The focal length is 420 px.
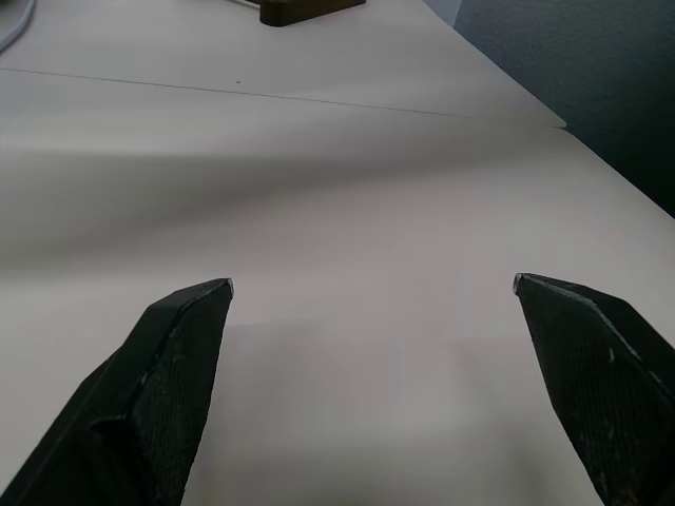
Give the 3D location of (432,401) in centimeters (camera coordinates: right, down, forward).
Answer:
(2.8, 4.2, 11.7)

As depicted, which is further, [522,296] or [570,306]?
[522,296]

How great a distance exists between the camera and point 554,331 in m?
0.085

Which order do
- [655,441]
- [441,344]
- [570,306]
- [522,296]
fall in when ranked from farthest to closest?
[441,344] → [522,296] → [570,306] → [655,441]

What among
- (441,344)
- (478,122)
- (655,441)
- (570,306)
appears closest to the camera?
(655,441)

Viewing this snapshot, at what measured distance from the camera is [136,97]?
227 millimetres

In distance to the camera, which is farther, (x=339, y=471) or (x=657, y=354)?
(x=339, y=471)

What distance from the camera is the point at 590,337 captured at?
0.237 ft

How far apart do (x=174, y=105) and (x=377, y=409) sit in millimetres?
194

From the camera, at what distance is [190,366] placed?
0.245 ft

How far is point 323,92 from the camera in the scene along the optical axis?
0.270m

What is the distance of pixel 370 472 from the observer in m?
0.101

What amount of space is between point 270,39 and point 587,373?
0.326 m

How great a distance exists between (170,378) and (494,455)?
8.2 centimetres

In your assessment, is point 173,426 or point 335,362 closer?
point 173,426

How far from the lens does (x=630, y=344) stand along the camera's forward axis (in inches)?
2.53

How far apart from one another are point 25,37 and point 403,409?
312mm

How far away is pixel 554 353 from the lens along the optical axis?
8.5 cm

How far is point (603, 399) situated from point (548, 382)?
0.062 feet

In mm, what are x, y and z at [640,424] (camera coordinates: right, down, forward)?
(45, 25, 60)

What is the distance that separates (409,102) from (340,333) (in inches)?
8.10

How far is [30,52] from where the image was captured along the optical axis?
245mm

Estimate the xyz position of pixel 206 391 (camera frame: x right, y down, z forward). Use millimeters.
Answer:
(-25, 28, 83)
